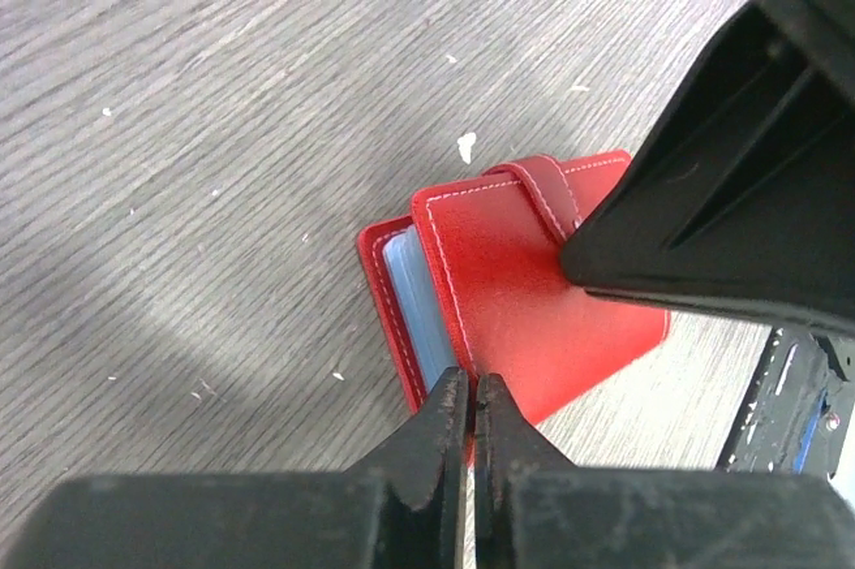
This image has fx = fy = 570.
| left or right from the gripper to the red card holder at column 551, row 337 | right |
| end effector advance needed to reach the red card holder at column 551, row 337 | 0.014 m |
